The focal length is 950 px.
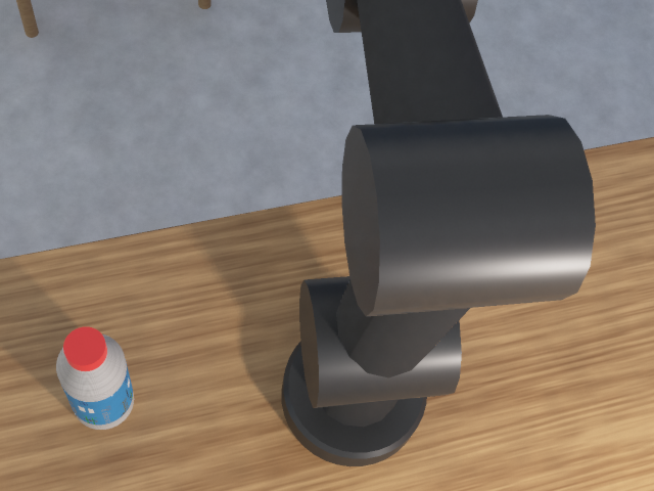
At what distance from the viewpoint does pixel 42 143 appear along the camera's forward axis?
192.6 cm

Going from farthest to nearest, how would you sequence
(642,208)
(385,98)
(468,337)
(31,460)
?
(642,208), (468,337), (31,460), (385,98)

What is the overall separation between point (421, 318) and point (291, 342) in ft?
1.105

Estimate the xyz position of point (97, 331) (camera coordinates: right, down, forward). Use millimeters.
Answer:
(-168, 63, 695)

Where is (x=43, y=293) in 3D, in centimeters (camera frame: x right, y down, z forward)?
(-25.2, 4.2, 84.2)

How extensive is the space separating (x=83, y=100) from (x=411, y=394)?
1478 mm

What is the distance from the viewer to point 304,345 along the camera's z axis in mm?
720

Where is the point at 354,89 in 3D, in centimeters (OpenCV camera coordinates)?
(5.9, -34.0, 206.8)

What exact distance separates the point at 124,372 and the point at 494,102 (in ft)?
1.207

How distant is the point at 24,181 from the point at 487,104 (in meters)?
1.542

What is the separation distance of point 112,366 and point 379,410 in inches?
8.28

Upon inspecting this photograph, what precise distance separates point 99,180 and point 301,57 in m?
0.526

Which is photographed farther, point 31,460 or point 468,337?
point 468,337

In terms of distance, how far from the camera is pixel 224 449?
79.7 cm

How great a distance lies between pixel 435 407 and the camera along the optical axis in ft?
2.735

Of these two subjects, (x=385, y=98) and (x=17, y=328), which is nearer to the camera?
(x=385, y=98)

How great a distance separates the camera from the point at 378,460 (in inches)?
31.34

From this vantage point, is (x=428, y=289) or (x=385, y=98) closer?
(x=428, y=289)

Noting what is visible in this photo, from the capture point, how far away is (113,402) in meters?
0.745

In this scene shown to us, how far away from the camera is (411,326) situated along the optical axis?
54.1 cm

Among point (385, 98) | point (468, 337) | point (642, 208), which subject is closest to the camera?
point (385, 98)

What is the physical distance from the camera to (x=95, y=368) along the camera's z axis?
0.695 meters

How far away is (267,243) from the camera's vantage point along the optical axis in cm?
88.8
